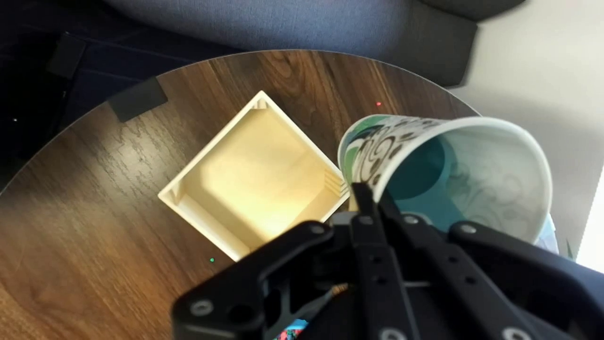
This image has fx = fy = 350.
(1) Quick one: depth of the spot at (438, 255)? Reply in plain English.
Solution: Looking through the camera, the spot at (438, 255) is about 99 mm away.
(2) Quick one: depth of the spot at (76, 110)? Reply in plain English.
Solution: Looking through the camera, the spot at (76, 110) is about 1099 mm away.
(3) Quick one: depth of the spot at (54, 245)? Reply in plain English.
Solution: Looking through the camera, the spot at (54, 245) is about 353 mm away.
(4) Quick one: depth of the spot at (344, 160)? Reply in plain English.
Solution: Looking through the camera, the spot at (344, 160) is about 227 mm away.
(5) Quick one: depth of the spot at (69, 78)? Reply in plain English.
Solution: Looking through the camera, the spot at (69, 78) is about 1074 mm away.
